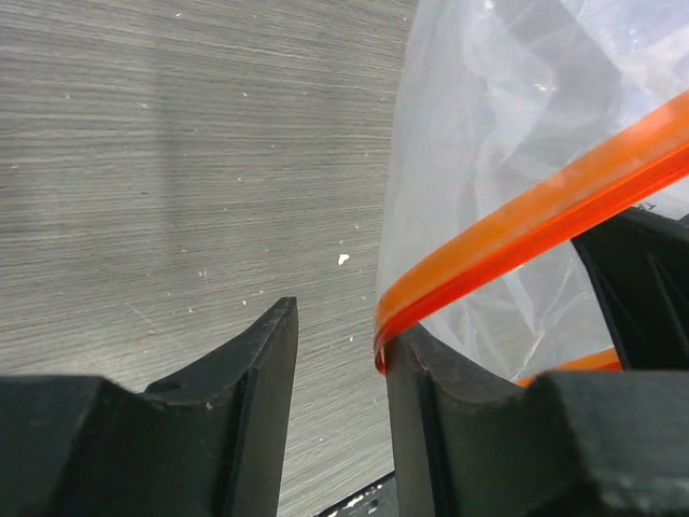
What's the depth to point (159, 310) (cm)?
Looks like 24 centimetres.

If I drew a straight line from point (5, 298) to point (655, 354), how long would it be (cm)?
Just about 28 centimetres.

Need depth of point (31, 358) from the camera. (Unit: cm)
I'd say 21 centimetres.

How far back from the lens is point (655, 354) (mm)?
I'd say 155 millimetres.

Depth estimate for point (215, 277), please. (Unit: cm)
I'd say 26 centimetres.

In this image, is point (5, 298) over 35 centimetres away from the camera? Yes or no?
No

